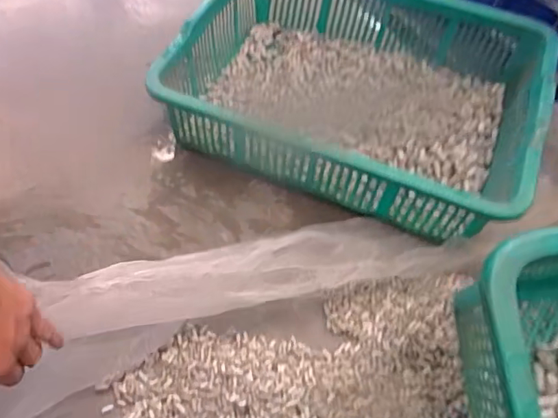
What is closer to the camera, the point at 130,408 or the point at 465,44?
the point at 130,408

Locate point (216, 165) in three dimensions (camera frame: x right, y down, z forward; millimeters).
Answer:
(-89, -62, 715)

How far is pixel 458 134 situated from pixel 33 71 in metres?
0.664

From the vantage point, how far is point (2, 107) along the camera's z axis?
28.98 inches

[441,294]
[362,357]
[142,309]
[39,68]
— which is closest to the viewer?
[142,309]

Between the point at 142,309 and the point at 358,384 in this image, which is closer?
the point at 142,309

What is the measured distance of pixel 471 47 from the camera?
0.832m

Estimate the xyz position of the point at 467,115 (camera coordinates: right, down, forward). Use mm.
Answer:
(275, -138, 789)

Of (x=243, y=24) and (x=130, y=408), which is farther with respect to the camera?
(x=243, y=24)

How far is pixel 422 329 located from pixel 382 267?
0.107 metres

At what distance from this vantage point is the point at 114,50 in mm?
840

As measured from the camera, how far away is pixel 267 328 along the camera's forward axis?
22.99 inches

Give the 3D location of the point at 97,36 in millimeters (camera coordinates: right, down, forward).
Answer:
(-318, -304, 868)

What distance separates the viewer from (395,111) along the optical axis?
776 mm

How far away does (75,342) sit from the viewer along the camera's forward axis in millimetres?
510

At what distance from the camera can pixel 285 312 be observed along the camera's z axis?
594 mm

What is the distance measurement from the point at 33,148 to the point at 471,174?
617 mm

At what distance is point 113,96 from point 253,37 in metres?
0.262

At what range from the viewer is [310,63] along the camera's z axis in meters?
0.834

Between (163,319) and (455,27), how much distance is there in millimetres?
652

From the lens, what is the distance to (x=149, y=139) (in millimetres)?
735

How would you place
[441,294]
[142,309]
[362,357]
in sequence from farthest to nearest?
[441,294], [362,357], [142,309]

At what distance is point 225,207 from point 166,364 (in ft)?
0.725
